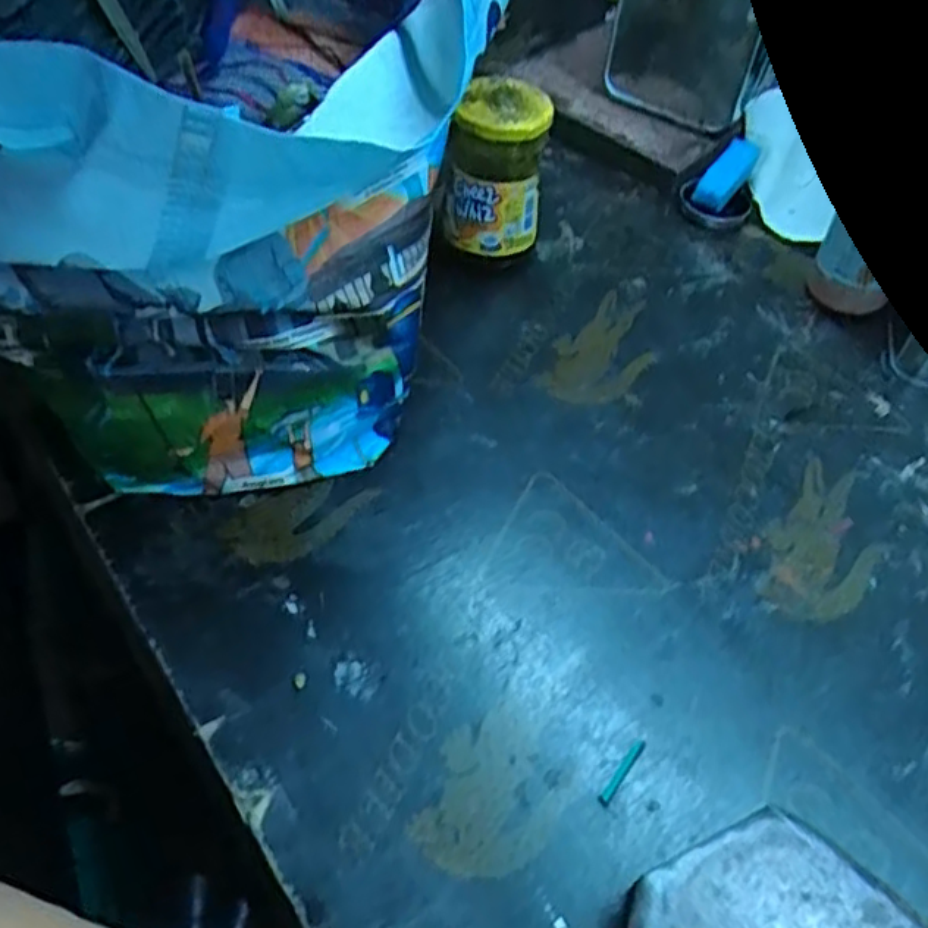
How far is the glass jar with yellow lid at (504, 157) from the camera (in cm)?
51.8
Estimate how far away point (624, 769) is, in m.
0.343
